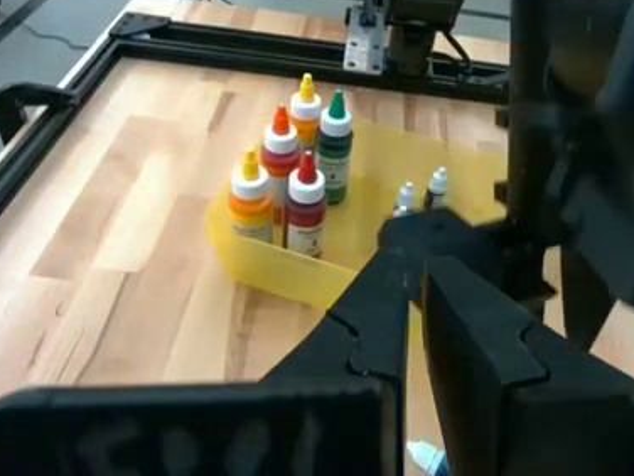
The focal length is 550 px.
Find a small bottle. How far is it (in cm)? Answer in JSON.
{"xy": [248, 200], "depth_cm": 41.4}
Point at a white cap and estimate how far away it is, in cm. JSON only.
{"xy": [439, 181], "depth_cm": 53.1}
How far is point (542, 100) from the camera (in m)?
0.242
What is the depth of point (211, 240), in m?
0.442
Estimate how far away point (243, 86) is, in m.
0.671
